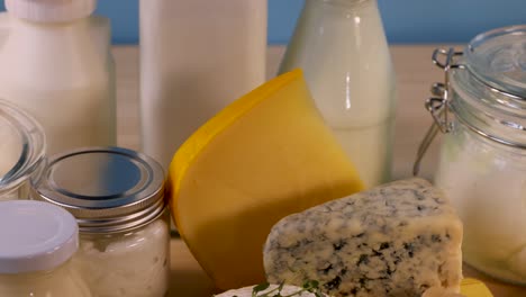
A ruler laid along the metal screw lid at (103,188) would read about 0.07 metres.
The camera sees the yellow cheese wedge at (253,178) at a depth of 0.83 metres.
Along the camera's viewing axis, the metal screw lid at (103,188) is 0.80 metres out.
